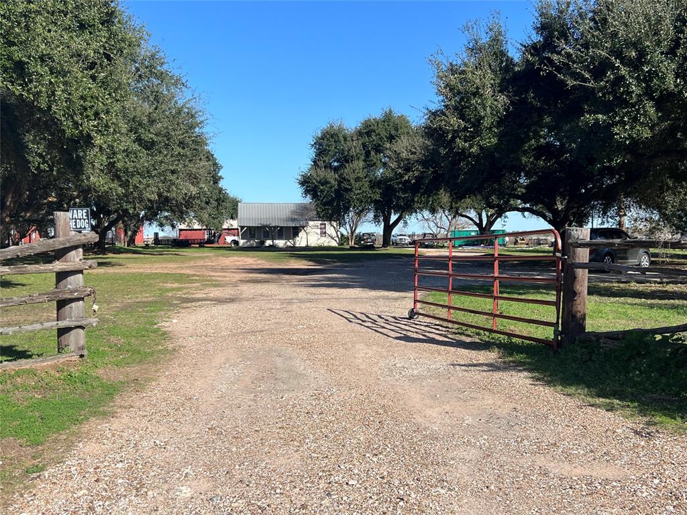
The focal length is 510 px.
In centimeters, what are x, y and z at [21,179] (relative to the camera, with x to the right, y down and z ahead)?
(-1177, -286, 1873)

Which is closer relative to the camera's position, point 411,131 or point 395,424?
point 395,424

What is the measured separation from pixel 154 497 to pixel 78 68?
14.3 meters

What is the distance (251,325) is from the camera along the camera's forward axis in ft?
32.1

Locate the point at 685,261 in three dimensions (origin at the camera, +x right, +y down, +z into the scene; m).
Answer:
(15.48, 0.20, 23.16)

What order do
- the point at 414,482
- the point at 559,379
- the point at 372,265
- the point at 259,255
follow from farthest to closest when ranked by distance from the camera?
the point at 259,255 → the point at 372,265 → the point at 559,379 → the point at 414,482

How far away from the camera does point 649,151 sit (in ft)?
41.6

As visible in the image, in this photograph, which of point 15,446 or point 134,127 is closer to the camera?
point 15,446

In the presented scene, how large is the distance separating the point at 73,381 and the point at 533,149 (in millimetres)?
17310

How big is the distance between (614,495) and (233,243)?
234 feet

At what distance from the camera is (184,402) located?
534 cm

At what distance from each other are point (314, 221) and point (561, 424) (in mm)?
67011

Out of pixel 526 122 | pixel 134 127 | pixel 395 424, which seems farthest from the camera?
pixel 134 127

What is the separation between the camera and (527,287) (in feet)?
51.6

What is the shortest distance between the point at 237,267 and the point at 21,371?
2146 cm

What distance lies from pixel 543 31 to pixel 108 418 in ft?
55.0

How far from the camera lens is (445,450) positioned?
402cm

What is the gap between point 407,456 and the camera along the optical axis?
12.8 ft

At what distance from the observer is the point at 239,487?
137 inches

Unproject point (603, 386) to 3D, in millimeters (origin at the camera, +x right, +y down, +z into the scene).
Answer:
(2785, 1384, 5488)

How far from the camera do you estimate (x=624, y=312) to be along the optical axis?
10.4 metres

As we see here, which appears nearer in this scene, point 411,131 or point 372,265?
point 372,265

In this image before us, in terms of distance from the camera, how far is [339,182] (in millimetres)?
46594
